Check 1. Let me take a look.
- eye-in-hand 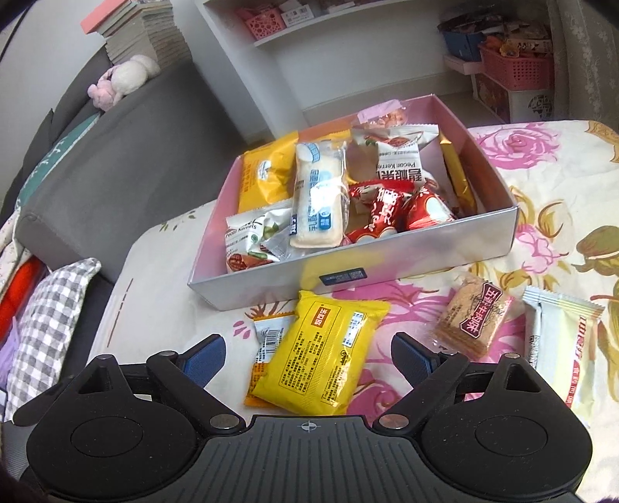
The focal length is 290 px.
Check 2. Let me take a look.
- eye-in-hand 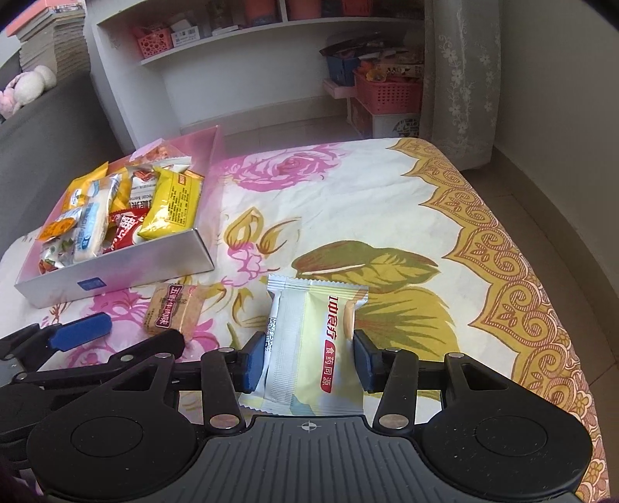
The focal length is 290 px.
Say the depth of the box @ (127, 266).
approximately 20 centimeters
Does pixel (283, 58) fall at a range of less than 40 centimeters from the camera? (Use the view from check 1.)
no
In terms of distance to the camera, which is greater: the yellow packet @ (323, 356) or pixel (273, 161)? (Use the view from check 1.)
pixel (273, 161)
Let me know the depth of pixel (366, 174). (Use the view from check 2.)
approximately 29 centimeters
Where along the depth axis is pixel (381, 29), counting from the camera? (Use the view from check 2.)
approximately 73 centimeters
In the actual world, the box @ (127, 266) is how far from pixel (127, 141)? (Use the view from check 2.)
approximately 106 centimeters
